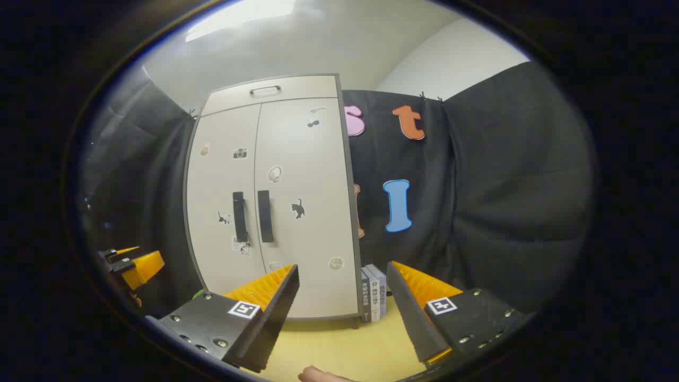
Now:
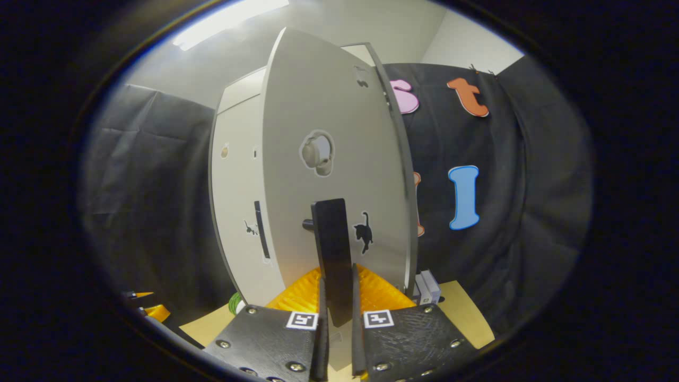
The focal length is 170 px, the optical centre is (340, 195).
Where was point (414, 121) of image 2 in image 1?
[358, 142]
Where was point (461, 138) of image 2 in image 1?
[396, 158]
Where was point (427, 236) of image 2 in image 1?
[366, 238]
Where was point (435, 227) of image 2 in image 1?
[373, 230]
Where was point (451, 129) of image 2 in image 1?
[388, 151]
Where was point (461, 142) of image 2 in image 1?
[395, 161]
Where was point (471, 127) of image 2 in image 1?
[406, 148]
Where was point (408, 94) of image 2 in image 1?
[357, 119]
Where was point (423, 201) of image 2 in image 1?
[361, 206]
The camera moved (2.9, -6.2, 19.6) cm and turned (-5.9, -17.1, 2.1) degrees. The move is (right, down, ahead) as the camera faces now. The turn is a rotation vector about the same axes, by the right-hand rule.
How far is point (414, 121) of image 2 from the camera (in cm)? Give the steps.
Same point in image 1: (358, 142)
Lens distortion: too large to triangulate
Depth ~ 65.2 cm
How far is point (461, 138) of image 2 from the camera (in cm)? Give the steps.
Same point in image 1: (396, 158)
Lens distortion: too large to triangulate
Depth ~ 60.7 cm
